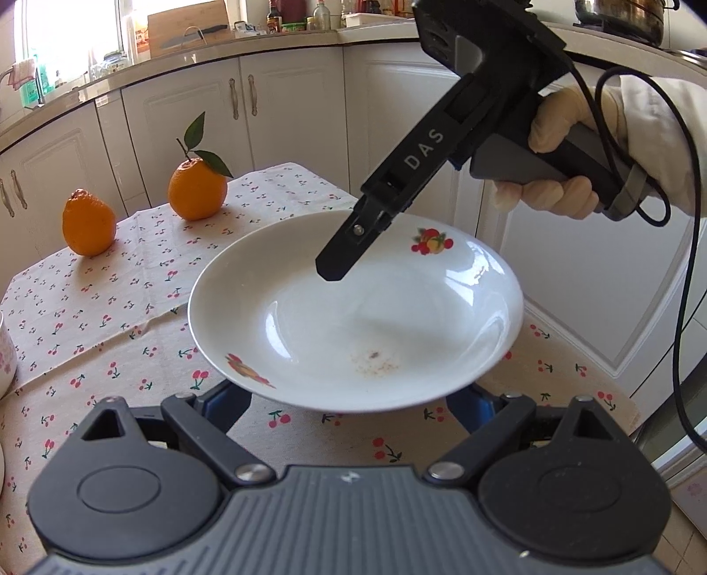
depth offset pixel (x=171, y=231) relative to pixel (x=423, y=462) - 21.7 centimetres
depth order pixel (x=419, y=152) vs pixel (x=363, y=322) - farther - pixel (x=363, y=322)
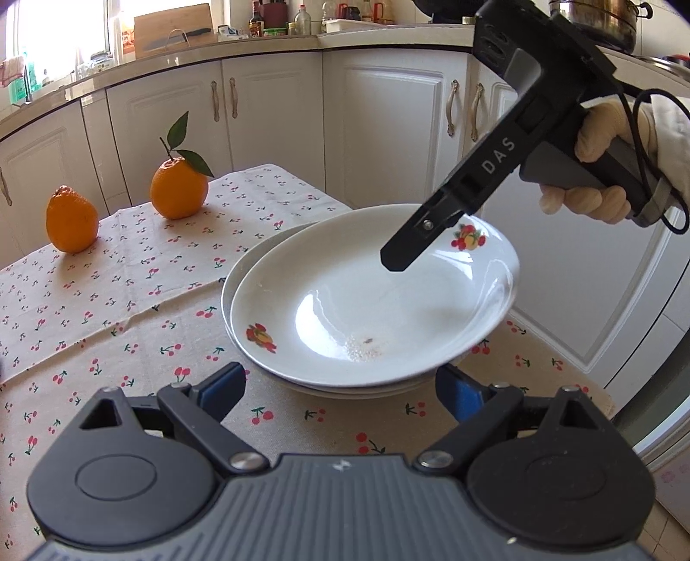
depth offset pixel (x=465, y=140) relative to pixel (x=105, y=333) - 44.6 centimetres
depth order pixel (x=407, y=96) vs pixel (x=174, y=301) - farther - pixel (x=407, y=96)
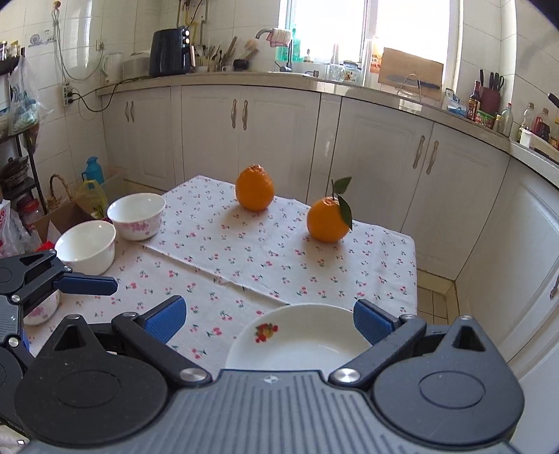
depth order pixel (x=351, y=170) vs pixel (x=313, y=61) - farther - pixel (x=313, y=61)
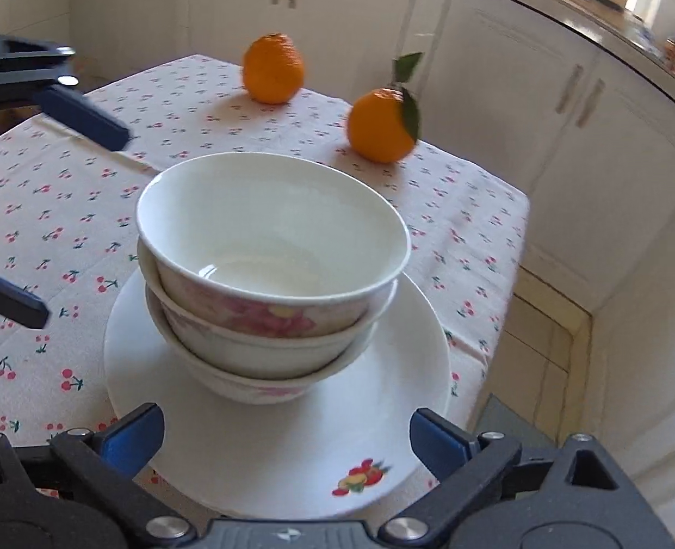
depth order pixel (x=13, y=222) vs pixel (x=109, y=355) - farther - pixel (x=13, y=222)
